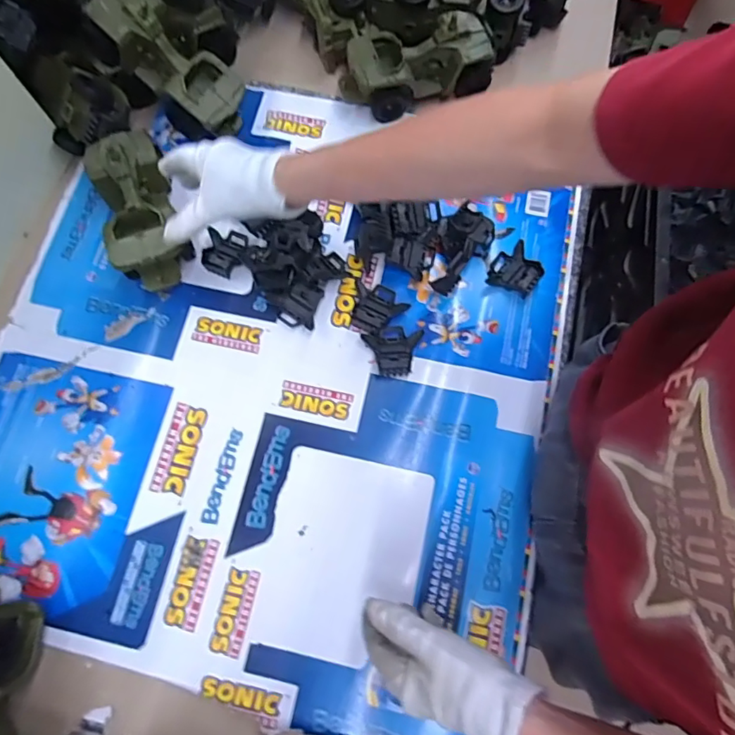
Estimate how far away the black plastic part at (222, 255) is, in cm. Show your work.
Edges: (233, 230), (221, 276)
True size ~ 5.6 cm
Size in the image = sqrt((233 - 221)**2 + (276 - 230)**2) = 48 px
Focal length ~ 510 px
Depth = focal length * true size / size in the image = 510 * 5.6 / 48 = 59.5 cm
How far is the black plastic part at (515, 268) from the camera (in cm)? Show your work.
Edges: (523, 241), (486, 283)
True size ~ 6.5 cm
Size in the image = sqrt((523 - 486)**2 + (283 - 241)**2) = 56 px
Depth = focal length * true size / size in the image = 510 * 6.5 / 56 = 59.2 cm
